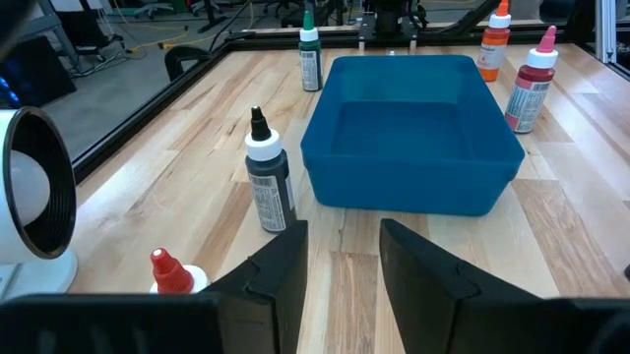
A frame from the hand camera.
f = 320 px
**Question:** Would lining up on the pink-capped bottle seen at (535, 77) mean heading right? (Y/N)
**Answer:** Y.

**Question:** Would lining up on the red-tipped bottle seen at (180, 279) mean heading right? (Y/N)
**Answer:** N.

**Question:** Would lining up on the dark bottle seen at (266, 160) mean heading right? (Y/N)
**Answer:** N.

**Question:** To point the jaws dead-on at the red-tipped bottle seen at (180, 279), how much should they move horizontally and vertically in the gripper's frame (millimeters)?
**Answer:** You'd move 70 millimeters left and 34 millimeters down.

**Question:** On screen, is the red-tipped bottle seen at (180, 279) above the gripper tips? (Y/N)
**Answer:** N.

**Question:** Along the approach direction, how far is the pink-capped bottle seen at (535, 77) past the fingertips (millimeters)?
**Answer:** Around 273 millimeters forward.

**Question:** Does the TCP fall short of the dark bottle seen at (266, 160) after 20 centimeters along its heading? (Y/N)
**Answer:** N.

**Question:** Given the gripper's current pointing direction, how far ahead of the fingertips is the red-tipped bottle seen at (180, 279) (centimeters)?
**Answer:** 1.9 centimeters forward.

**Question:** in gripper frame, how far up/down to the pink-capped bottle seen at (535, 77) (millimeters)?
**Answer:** You'd move 43 millimeters up.

